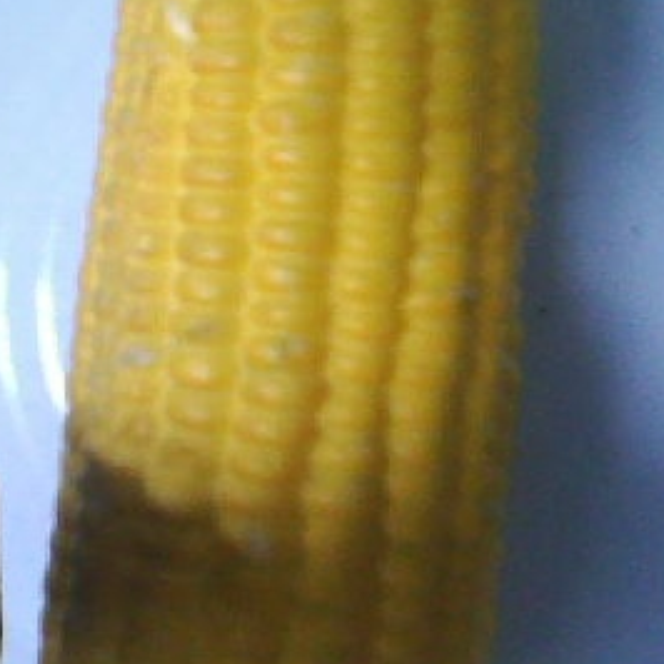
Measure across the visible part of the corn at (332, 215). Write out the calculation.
True span ≈ 4.3 cm
Edges: (95, 195), (523, 232)
Apparent span = √((523 - 95)² + (232 - 195)²) = 430 px
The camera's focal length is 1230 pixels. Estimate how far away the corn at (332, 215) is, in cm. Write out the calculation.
Distance from the camera = focal length × true span / apparent span = 1230 × 4.3 / 430 = 12.3 cm
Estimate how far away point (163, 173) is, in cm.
11.6
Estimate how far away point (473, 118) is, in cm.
11.7
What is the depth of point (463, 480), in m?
0.12
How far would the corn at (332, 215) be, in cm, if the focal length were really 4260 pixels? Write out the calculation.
Distance from the camera = focal length × true span / apparent span = 4260 × 4.3 / 430 = 42.6 cm
